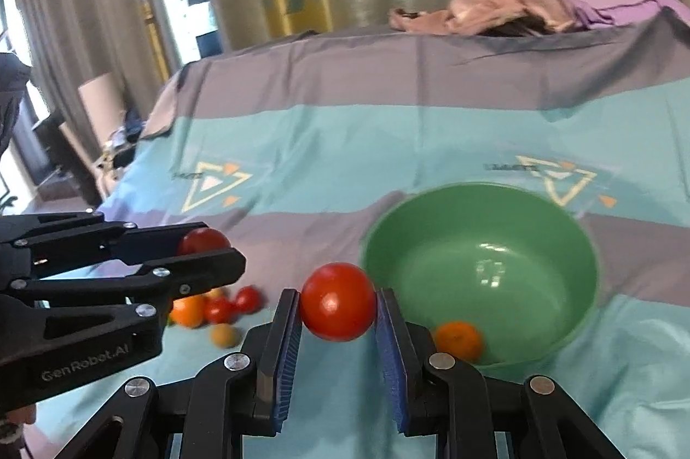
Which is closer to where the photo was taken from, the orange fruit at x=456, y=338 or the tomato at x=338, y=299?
tomato
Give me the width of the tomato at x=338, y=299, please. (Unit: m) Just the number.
0.026
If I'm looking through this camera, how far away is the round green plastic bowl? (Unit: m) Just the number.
0.323
